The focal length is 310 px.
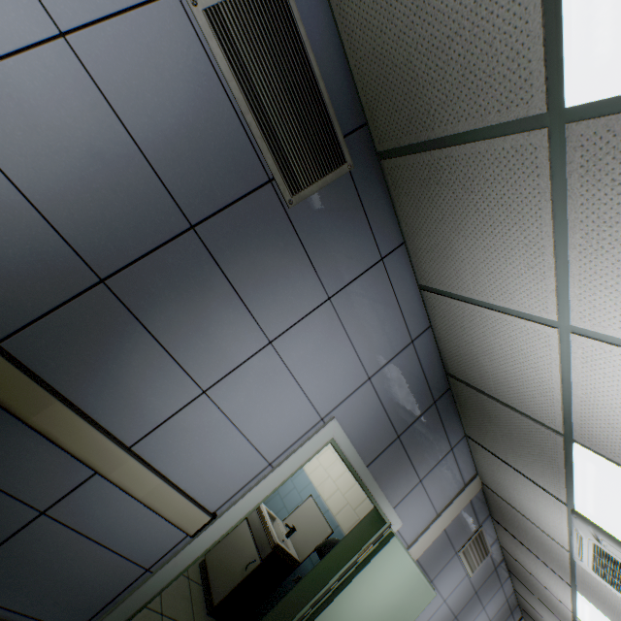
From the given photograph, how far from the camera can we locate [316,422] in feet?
7.69

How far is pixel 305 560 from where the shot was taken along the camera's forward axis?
3.82m

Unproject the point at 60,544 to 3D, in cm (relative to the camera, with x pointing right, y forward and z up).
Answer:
(-137, 171, -129)

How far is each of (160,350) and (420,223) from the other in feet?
5.64

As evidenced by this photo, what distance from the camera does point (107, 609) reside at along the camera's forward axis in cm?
196

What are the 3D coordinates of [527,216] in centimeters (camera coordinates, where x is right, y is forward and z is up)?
(98, 140, 42)

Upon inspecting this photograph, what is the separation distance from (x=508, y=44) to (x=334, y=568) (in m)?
4.02

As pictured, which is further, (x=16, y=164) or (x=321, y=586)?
(x=321, y=586)

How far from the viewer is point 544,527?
125 inches

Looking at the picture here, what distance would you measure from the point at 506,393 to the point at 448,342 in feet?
1.77

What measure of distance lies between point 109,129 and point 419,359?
2.57 m

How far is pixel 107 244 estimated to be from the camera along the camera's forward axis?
1427 millimetres

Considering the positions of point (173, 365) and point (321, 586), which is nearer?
point (173, 365)

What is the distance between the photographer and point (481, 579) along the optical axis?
4953 millimetres

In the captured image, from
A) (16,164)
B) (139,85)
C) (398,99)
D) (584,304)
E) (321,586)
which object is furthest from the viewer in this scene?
(321,586)

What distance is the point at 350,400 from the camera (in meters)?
2.45

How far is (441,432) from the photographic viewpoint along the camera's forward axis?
3.19 m

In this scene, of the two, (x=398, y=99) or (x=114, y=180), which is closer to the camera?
(x=114, y=180)

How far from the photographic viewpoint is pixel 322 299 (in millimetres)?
2059

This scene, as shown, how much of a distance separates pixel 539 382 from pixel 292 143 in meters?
2.08

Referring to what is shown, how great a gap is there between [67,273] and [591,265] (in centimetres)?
226

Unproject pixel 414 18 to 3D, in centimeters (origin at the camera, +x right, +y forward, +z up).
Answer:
(43, 128, 120)

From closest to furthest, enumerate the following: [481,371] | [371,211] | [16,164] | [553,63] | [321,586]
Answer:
[553,63] → [16,164] → [371,211] → [481,371] → [321,586]
